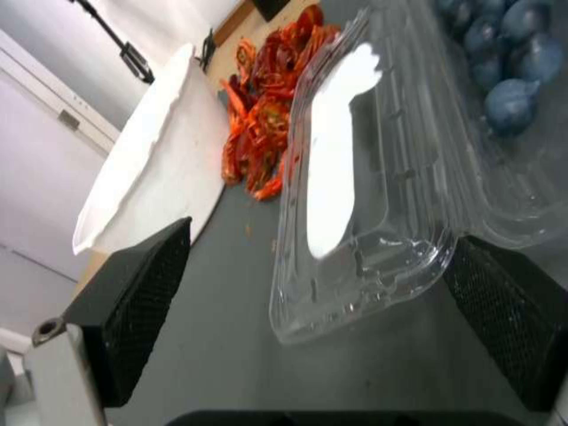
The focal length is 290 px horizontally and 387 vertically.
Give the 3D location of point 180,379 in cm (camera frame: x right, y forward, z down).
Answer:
(-9.4, 25.8, 11.2)

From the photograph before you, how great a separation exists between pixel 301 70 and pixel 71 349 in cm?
27.9

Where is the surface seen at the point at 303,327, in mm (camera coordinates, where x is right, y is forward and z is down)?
(12, 188, 56)

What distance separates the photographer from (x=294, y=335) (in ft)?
0.63

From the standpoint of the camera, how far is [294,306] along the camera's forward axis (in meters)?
0.19

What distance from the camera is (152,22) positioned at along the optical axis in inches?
29.25

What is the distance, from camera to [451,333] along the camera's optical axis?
0.13 metres

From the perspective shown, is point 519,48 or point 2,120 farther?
point 2,120

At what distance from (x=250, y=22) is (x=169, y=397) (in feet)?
1.74

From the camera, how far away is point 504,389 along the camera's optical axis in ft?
0.37

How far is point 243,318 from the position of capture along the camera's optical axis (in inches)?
9.18

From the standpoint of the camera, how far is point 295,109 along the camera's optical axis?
0.876ft

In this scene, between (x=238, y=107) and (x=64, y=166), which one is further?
(x=64, y=166)

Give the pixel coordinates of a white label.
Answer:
(334, 165)

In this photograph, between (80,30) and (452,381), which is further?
(80,30)

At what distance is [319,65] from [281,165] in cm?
7.4

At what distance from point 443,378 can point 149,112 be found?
1.479 feet

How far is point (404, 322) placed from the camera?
0.486 feet
